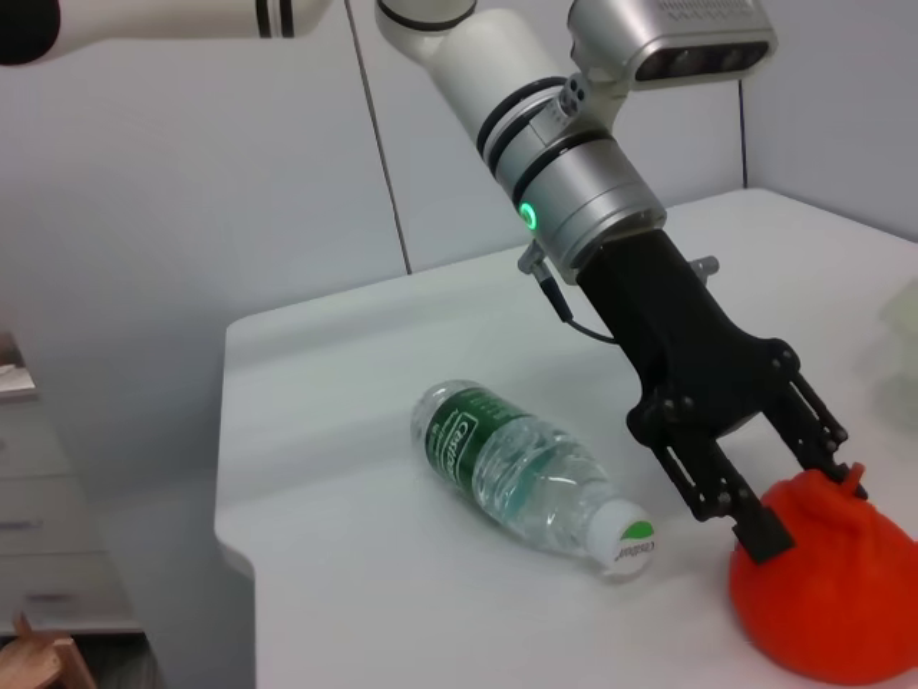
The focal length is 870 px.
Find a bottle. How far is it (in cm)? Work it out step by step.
Location: (534, 480)
Edge pixels: (502, 525), (567, 435)
Size in the image = √((567 − 502)² + (525 − 435)²) = 111 px
Real size ≈ 5.8 cm
Depth = focal length × real size ÷ size in the image = 870 × 5.8 ÷ 111 = 45.5 cm
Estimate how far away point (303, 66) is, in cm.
82.3
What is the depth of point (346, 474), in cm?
57.7
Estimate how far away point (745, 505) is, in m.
0.362
